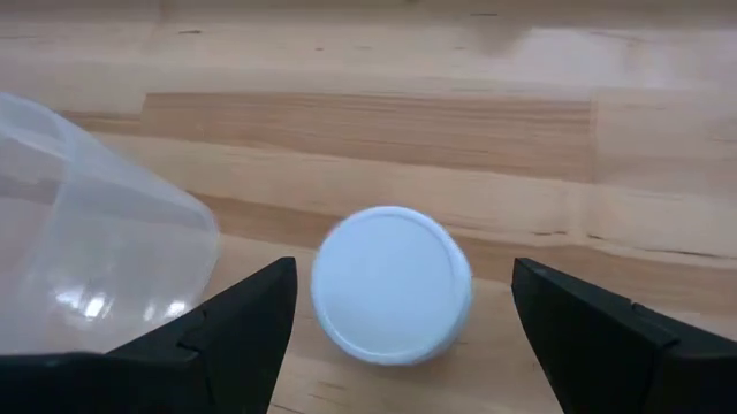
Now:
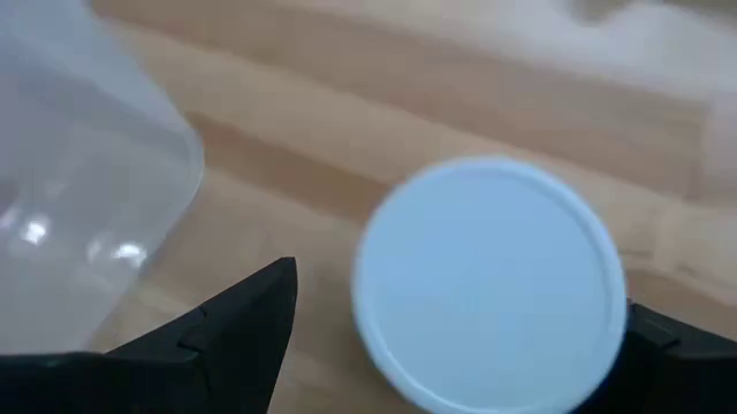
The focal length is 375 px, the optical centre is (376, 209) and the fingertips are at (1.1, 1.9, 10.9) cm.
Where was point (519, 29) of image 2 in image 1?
[439, 72]
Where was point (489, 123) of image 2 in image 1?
[428, 153]
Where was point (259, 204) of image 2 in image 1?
[266, 252]
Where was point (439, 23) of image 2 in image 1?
[373, 83]
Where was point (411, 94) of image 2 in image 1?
[364, 144]
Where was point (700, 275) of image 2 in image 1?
[605, 239]
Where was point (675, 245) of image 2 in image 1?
[586, 220]
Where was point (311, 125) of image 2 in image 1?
[292, 185]
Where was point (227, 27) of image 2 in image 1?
[214, 121]
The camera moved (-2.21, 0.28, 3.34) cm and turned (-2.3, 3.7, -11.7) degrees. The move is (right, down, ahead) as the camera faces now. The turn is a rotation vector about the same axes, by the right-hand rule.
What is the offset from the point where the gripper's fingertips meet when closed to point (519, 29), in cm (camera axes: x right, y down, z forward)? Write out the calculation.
Same point in image 1: (439, 72)
Lens distortion: small
Without the rotation = (439, 72) rotated by (2.3, -3.7, 11.7) degrees = (443, 70)
Shift in x = 443 - 519 = -76 px
Pixels from centre = 443 - 376 = 67 px
Depth = (focal length · move right - pixels from centre · move ahead) / shift = (375 · (-2.21) - 67 · 3.34) / (-76) = (-828.75 - 223.78) / (-76) = -1052.53 / (-76) = 13.8 cm
Right of the camera = (x - centre x) · depth / focal length = (519 - 376) · 13.8 / 375 = 5.3 cm
Down from the camera = (y - centre y) · depth / focal length = (29 - 209) · 13.8 / 375 = -6.6 cm
From the fingertips = (right, down, depth) - fingertips = (5.3, -6.6, 13.8) - (1.1, 1.9, 10.9) = (4.2, -8.5, 2.9) cm
Would closing now pinch that exact spot? no
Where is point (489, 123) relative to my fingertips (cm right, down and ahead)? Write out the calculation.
Same point in image 1: (428, 153)
Lens distortion: small
Without the rotation = (428, 153) rotated by (2.3, -3.7, 11.7) degrees = (416, 147)
Shift in x = 416 - 489 = -73 px
Pixels from centre = 416 - 376 = 40 px
Depth = (focal length · move right - pixels from centre · move ahead) / shift = (375 · (-2.21) - 40 · 3.34) / (-73) = (-828.75 - 133.6) / (-73) = -962.35 / (-73) = 13.2 cm
Right of the camera = (x - centre x) · depth / focal length = (489 - 376) · 13.2 / 375 = 4.0 cm
Down from the camera = (y - centre y) · depth / focal length = (123 - 209) · 13.2 / 375 = -3.0 cm
From the fingertips = (right, down, depth) - fingertips = (4.0, -3.0, 13.2) - (1.1, 1.9, 10.9) = (2.9, -4.9, 2.3) cm
Would closing now pinch that exact spot? no
